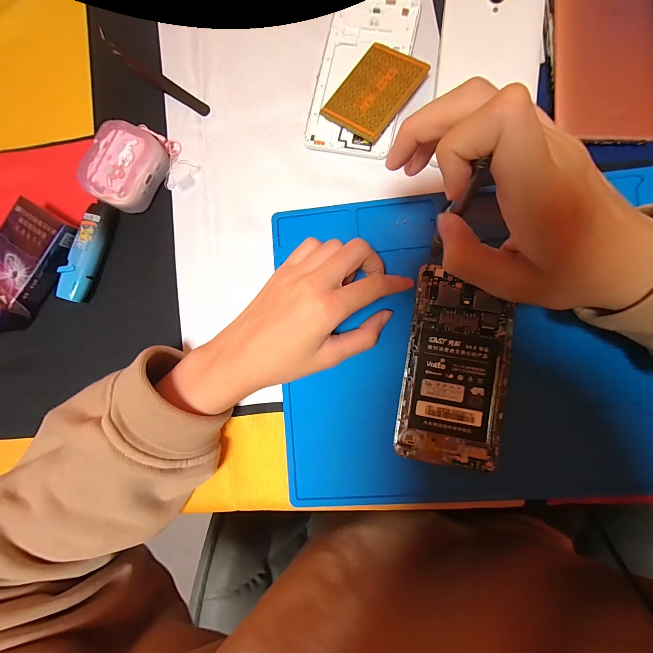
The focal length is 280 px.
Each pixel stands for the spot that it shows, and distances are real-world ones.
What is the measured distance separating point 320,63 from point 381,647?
0.441 meters

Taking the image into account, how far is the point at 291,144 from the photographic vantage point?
0.773 feet

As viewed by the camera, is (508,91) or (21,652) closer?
(508,91)

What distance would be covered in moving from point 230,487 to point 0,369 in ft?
0.763

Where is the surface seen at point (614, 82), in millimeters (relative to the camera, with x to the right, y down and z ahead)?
(215, -182, 212)

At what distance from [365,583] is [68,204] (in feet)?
1.393

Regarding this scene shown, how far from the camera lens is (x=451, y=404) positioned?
0.672ft

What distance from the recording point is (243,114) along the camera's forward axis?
245 mm

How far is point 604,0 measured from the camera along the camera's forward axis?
215 mm

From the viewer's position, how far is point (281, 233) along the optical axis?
0.231m

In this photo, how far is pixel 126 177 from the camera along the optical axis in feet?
0.730

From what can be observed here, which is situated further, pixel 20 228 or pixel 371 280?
pixel 20 228

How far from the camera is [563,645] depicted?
19.6cm

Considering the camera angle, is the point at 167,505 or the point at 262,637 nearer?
the point at 262,637

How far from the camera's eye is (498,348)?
20.3 centimetres

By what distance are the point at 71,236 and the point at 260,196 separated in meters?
0.161

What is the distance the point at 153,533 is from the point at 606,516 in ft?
1.956

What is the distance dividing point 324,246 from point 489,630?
30.5 centimetres

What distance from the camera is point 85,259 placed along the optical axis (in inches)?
9.22

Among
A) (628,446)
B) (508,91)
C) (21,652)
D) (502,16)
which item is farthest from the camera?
(502,16)

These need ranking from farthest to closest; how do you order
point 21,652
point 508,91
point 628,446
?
point 628,446 → point 21,652 → point 508,91

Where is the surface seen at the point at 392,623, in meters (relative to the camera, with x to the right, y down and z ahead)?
(0.048, 0.219, 0.209)

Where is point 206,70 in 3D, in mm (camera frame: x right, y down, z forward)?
(-107, -228, 253)
